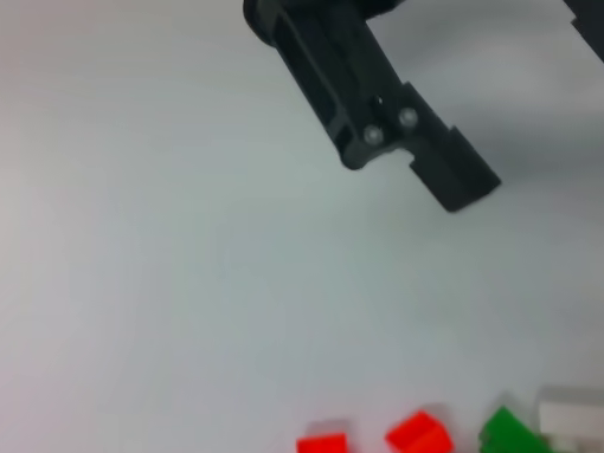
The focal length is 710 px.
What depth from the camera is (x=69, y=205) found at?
0.282m

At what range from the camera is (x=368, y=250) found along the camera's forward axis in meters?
0.260

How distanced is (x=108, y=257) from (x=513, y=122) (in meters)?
0.164

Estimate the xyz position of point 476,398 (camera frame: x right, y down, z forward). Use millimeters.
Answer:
(57, 56, 230)

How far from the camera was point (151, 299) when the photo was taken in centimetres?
25.9

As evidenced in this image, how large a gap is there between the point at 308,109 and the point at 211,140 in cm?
4.1

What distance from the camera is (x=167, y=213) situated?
276 mm

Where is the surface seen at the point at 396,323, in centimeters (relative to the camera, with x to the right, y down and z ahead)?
(3.2, 3.4, 24.5)

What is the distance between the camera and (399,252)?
0.849 feet

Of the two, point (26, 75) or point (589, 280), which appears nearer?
point (589, 280)

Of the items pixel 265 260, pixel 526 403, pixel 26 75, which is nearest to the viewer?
pixel 526 403

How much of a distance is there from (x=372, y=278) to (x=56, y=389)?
114 mm

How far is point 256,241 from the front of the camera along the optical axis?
10.50 inches

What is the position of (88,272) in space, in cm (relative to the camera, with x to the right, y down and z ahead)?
(-7.8, 1.7, 26.7)

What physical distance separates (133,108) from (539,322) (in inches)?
7.18

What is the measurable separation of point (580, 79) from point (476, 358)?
0.128 m

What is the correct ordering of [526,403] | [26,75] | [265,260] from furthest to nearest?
1. [26,75]
2. [265,260]
3. [526,403]

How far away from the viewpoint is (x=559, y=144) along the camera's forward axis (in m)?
0.274

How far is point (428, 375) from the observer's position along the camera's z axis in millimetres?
235

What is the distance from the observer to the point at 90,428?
237 millimetres

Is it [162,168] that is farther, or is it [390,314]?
[162,168]

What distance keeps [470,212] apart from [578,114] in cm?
6.2
